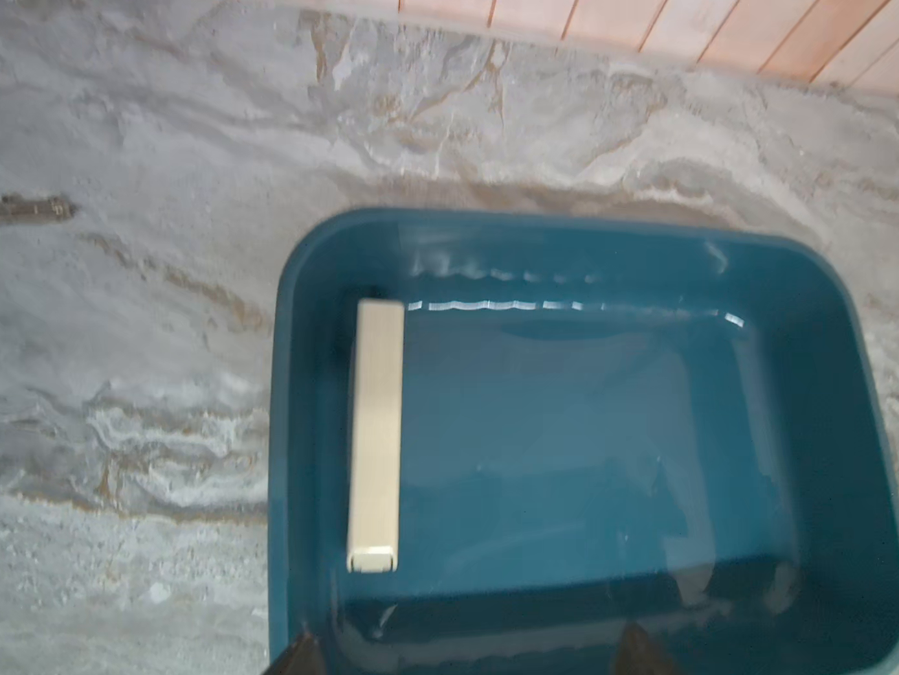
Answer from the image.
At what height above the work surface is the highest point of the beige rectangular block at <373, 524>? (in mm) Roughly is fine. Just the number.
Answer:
40
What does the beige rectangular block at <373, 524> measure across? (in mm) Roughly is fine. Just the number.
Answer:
26
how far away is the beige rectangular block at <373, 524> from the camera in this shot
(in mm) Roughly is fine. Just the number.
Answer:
228
